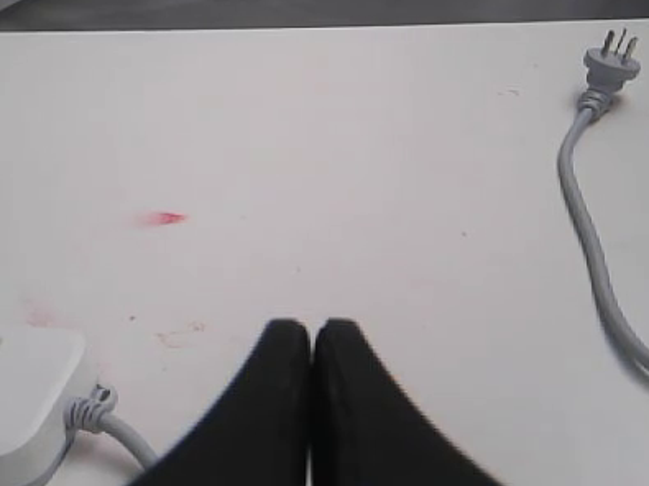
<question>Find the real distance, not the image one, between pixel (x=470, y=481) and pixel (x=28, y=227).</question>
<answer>0.442 m</answer>
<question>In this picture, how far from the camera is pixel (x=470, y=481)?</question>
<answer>0.076 m</answer>
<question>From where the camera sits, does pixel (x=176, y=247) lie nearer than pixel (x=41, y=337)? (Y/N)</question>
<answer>N</answer>
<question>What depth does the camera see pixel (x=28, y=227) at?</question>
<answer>0.476 m</answer>
